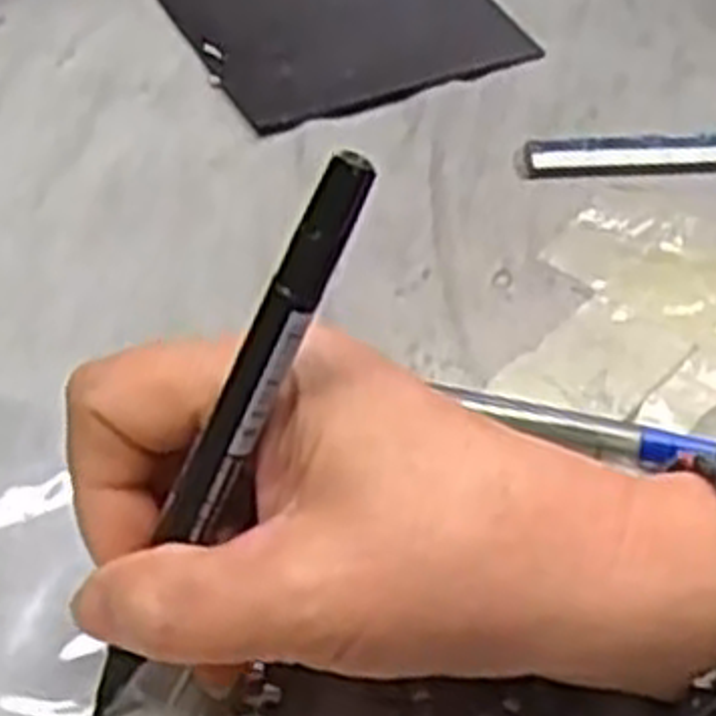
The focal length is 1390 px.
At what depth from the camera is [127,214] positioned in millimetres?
395

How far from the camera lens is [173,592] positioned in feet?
0.812

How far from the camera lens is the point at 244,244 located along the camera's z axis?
1.275 feet

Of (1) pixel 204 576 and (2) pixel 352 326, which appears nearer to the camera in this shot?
(1) pixel 204 576

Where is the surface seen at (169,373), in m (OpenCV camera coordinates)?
(-0.035, 0.003, 0.260)

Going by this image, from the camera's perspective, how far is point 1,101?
0.428 m

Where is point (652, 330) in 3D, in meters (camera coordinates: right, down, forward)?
(0.078, -0.007, 0.366)

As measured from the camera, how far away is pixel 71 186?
0.401 m

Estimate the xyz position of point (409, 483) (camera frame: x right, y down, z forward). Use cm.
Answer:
(0.9, 2.2, 24.8)

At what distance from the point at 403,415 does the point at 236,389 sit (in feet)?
0.102

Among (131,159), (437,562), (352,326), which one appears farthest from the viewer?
(131,159)

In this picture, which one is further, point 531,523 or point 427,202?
point 427,202

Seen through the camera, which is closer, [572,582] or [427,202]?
[572,582]

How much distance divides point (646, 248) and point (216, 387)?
171 millimetres

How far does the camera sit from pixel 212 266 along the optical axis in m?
0.383

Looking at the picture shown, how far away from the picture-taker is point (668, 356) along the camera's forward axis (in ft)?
1.183

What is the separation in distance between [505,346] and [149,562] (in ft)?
0.455

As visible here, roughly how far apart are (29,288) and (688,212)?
0.185 metres

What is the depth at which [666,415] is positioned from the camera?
1.135 feet

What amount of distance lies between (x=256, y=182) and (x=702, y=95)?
0.140 metres

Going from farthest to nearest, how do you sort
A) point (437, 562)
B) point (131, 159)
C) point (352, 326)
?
point (131, 159), point (352, 326), point (437, 562)

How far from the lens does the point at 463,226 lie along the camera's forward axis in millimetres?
391

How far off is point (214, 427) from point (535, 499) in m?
0.061
